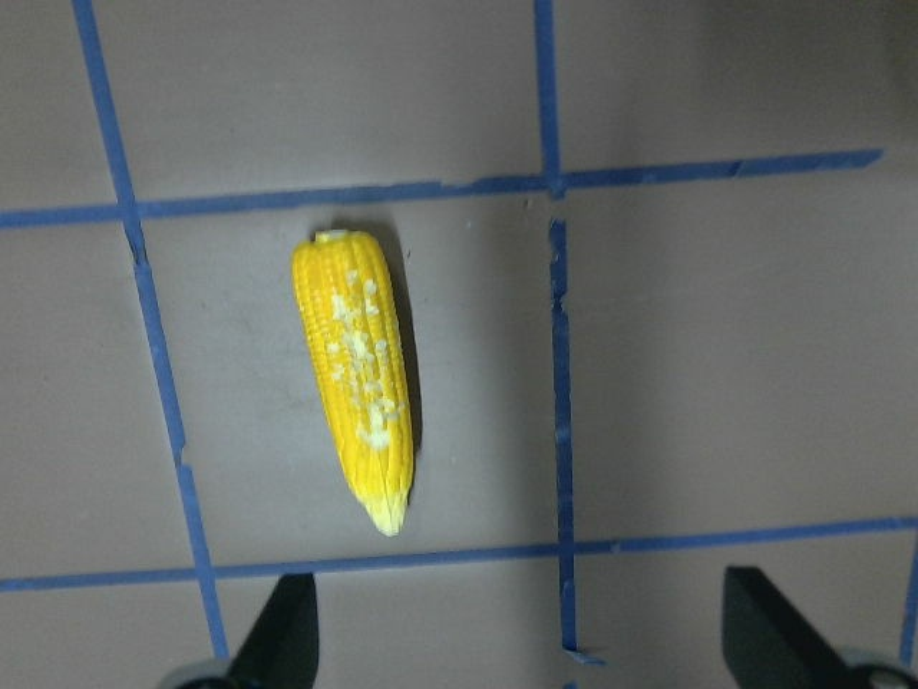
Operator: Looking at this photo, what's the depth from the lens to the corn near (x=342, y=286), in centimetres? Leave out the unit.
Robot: 34.1
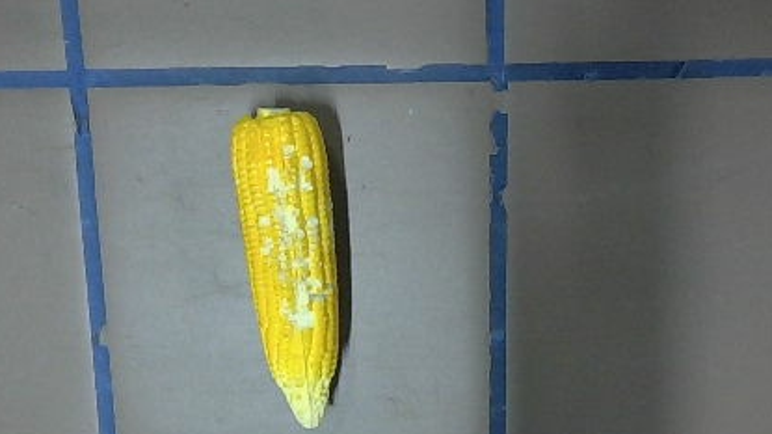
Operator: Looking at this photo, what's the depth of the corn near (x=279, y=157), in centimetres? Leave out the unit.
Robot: 45.0
